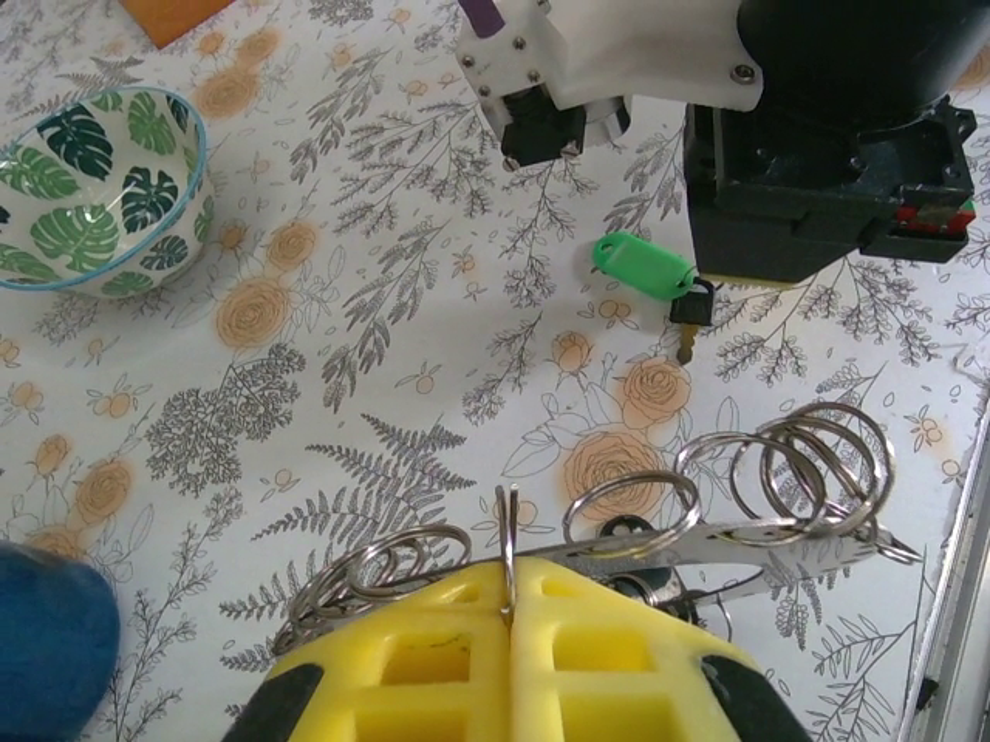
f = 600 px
Q1. Could you tell me the side and height adjustment to line the gripper up with the blue mug at x=59, y=617 (cm)? Digits only. Use signs: + is right and down.
A1. -16.2, 10.3

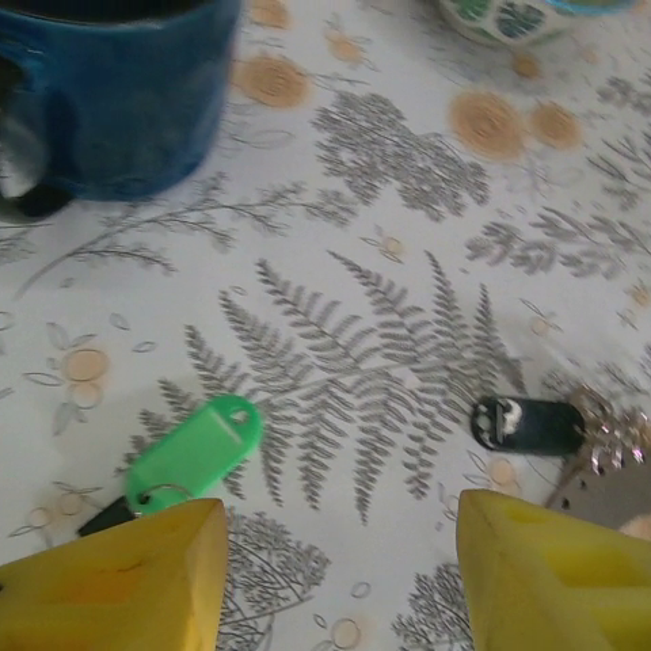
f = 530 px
Q2. Could you tell me the side and height adjustment to line the gripper up with the dark blue mug at x=109, y=87 (cm)? Digits only. Positive means right and down.
A2. -5.9, -6.8

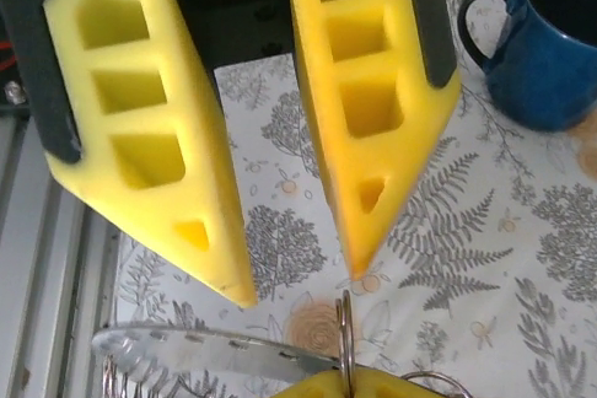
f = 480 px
Q3. Could you tell me the side and height adjustment to line the gripper up with the blue mug at x=586, y=16 (cm)? Digits only. Count right and down as positive.
A3. 17.3, -5.5

